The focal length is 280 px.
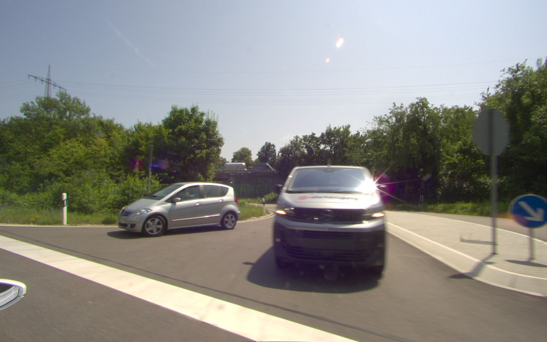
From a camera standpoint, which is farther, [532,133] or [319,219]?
[532,133]

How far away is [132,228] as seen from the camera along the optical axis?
7.83m

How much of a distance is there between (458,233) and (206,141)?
722 inches

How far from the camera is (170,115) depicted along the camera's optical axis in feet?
76.2

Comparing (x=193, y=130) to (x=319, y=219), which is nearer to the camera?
(x=319, y=219)

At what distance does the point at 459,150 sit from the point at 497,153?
93.3ft

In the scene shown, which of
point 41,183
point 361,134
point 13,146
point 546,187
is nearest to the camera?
point 41,183

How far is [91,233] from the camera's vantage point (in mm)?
8229

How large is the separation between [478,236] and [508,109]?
24984 millimetres

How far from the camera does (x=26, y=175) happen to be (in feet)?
71.5

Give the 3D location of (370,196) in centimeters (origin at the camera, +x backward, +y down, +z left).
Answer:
(-452, 31, -156)

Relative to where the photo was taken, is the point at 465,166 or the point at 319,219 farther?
the point at 465,166

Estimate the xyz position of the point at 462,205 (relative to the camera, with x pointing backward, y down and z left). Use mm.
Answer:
(-23256, 2370, -15694)

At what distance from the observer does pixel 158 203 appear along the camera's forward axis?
26.5 ft

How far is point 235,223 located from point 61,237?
4.93m

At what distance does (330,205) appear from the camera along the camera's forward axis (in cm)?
429

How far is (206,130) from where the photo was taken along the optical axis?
903 inches

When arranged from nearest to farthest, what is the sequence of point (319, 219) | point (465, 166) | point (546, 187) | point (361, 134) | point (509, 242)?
1. point (319, 219)
2. point (509, 242)
3. point (546, 187)
4. point (465, 166)
5. point (361, 134)

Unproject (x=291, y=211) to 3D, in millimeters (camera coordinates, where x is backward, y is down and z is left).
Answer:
(-4637, 562, -283)

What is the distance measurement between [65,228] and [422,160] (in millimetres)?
31361

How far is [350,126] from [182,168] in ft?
138

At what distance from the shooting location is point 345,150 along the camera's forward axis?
169 feet

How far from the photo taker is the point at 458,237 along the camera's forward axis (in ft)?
25.3
